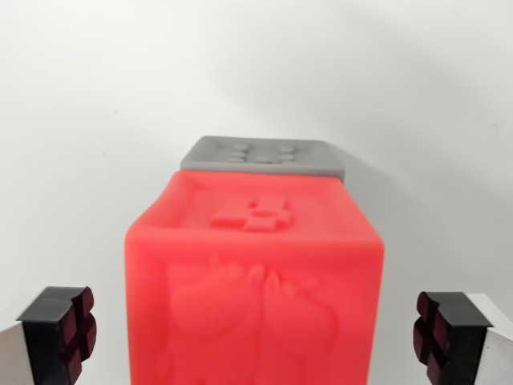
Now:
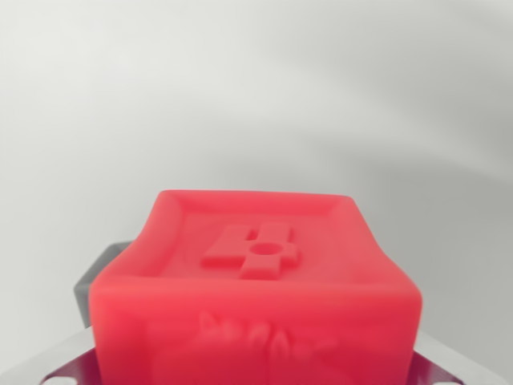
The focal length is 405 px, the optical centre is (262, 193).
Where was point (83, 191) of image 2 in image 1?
[185, 53]
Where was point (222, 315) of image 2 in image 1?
moved
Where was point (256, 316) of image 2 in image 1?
moved
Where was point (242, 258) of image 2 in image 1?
moved
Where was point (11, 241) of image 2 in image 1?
[66, 107]
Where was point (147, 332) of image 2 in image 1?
moved
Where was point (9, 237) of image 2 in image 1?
[64, 101]
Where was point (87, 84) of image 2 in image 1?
out of view
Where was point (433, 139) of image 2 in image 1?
out of view
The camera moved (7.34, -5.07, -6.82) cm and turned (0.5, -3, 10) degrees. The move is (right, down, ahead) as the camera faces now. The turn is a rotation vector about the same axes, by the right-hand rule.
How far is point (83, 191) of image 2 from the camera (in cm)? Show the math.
Match in image 1: (185, 53)
Lens distortion: small
Corrected for the turn = (185, 53) rotated by (-0.5, 3, -10) degrees = (184, 72)
Shift in y = 72 - 191 = -119 px
Pixels from centre = 72 - 193 = -121 px
Depth = (focal length * move down - pixels from centre * move ahead) / shift = (405 * (-5.07) - (-121) * (-6.82)) / (-119) = (-2053.35 - 825.22) / (-119) = -2878.57 / (-119) = 24.2 cm
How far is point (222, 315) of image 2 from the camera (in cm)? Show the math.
Match in image 1: it moved, so can't triangulate
Depth by eye: about 6.9 cm
